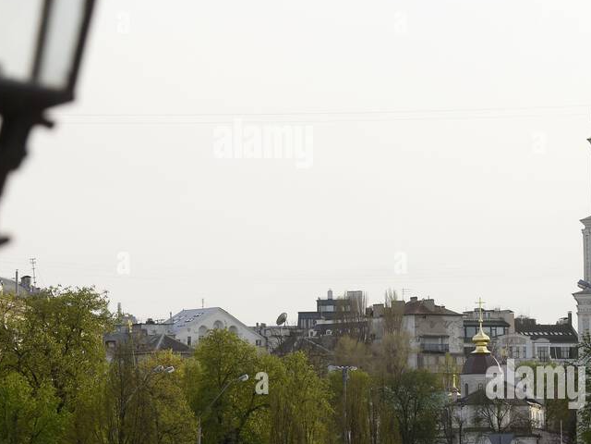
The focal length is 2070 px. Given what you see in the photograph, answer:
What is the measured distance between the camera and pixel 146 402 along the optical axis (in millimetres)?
59693

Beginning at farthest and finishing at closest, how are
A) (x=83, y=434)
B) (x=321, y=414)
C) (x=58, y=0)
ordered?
1. (x=321, y=414)
2. (x=83, y=434)
3. (x=58, y=0)

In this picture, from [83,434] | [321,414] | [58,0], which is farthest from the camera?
[321,414]

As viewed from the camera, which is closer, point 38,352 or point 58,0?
point 58,0

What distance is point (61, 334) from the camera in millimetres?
64462

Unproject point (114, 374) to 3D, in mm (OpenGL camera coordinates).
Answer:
(-5390, -4534, -61697)

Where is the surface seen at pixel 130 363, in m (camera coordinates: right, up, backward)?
(-5.03, -4.30, -63.10)

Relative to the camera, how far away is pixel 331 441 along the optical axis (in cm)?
7317

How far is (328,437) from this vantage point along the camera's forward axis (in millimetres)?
71412

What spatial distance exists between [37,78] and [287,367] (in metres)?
70.9

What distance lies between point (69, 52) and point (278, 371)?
68.5 meters

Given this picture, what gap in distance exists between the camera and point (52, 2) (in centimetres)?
725

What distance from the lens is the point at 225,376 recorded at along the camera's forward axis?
258 feet

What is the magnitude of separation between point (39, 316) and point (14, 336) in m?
0.98

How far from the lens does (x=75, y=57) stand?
7.35 metres

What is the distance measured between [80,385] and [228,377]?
16.1 metres

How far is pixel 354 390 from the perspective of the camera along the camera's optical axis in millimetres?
79792

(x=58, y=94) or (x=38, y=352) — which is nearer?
(x=58, y=94)

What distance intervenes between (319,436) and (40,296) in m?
10.2

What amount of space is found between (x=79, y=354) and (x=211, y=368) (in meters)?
15.5

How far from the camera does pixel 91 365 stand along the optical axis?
6431cm

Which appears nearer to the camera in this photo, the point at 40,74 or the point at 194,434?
the point at 40,74

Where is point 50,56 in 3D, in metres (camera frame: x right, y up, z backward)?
(-0.87, 0.59, -7.32)
